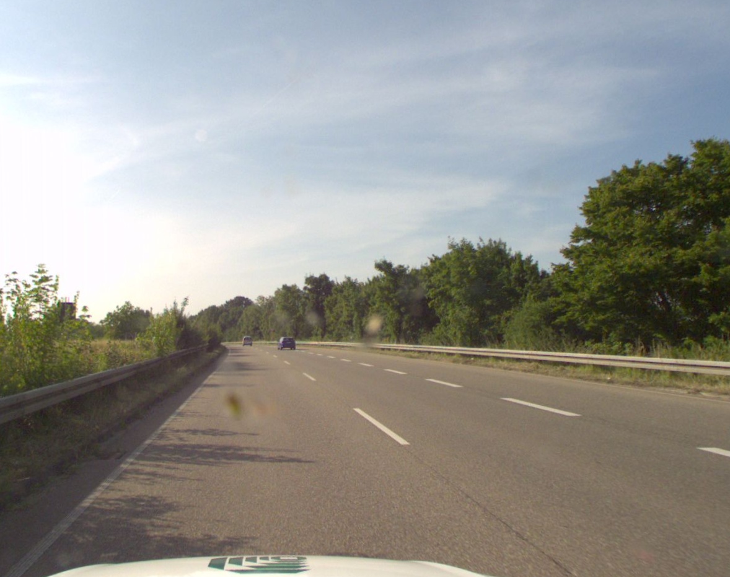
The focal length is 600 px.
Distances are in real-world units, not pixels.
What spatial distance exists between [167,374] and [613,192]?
2140 centimetres

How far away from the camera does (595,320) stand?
25.4 m

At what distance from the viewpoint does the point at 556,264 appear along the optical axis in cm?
3230

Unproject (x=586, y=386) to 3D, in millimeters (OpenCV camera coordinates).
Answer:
(5912, 2762, 18150)

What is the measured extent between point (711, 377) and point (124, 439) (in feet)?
45.9

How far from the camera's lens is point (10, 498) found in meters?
4.80

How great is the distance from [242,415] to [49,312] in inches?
166

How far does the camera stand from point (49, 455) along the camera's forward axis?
645 cm

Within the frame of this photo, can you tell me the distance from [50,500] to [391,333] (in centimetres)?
4592

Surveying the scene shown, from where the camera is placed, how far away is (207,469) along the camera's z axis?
6694 millimetres

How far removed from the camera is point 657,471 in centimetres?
723

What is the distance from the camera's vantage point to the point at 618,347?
27867 mm

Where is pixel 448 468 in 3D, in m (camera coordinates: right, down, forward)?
(0.88, 2.04, 7.01)

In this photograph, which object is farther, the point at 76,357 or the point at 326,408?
the point at 326,408

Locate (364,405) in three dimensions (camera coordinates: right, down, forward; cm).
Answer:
(-11, 252, 1309)

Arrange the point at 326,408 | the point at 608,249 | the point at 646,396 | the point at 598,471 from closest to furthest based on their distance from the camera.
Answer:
the point at 598,471
the point at 326,408
the point at 646,396
the point at 608,249

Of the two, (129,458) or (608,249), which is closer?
(129,458)

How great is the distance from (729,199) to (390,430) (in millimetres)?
22966

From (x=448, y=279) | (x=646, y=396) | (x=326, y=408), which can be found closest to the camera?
(x=326, y=408)

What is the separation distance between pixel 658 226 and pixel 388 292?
24.5m

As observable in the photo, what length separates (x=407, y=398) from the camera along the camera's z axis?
14.5 metres

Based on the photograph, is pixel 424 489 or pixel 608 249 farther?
pixel 608 249

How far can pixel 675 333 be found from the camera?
1029 inches
